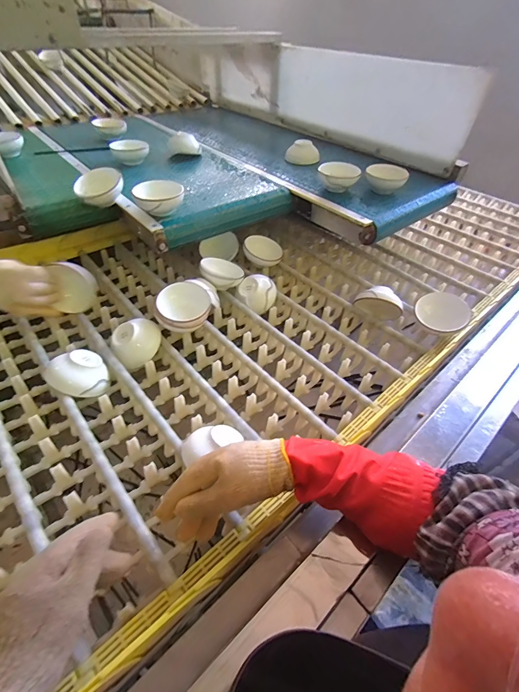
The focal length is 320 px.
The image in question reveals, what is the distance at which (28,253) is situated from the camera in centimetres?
85.1

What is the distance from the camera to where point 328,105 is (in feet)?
3.758

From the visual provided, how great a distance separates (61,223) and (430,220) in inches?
43.86

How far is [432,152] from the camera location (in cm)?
99.7

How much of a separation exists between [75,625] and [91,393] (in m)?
0.361

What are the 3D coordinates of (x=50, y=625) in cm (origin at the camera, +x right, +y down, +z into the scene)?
(-18.2, 24.3, 28.3)

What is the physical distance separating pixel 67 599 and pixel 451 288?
3.140 ft

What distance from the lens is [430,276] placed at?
88.8 cm

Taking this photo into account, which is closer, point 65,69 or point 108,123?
point 108,123

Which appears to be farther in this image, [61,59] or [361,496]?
[61,59]

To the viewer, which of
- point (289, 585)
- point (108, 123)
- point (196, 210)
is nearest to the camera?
point (289, 585)

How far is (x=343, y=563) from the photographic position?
1.205ft

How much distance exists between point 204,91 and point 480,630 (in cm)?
196.9

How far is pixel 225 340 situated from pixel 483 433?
0.474 metres

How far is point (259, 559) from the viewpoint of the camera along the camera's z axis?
405mm

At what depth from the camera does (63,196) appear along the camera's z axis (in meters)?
0.804

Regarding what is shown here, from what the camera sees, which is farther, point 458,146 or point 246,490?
point 458,146

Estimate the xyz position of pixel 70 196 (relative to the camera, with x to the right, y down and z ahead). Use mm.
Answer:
(-466, -368, 802)

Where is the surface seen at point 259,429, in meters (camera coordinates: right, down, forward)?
(0.000, 0.155, 0.606)

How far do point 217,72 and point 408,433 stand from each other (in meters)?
1.669

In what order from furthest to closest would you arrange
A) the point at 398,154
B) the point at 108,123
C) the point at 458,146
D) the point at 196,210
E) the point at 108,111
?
1. the point at 108,111
2. the point at 108,123
3. the point at 398,154
4. the point at 458,146
5. the point at 196,210

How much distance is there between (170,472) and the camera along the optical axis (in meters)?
0.519

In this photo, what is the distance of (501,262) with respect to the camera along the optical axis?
93.2cm
